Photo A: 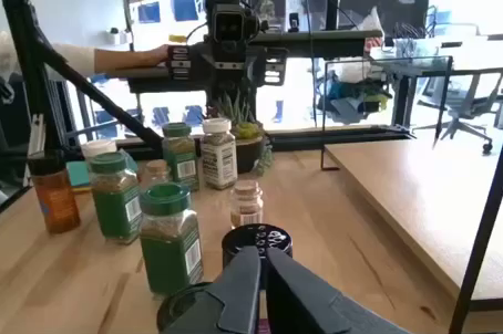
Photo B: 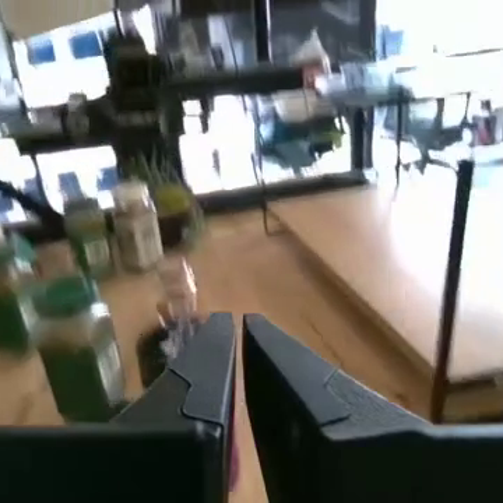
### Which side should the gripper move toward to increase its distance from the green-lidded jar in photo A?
right

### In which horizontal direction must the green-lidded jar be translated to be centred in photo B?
right

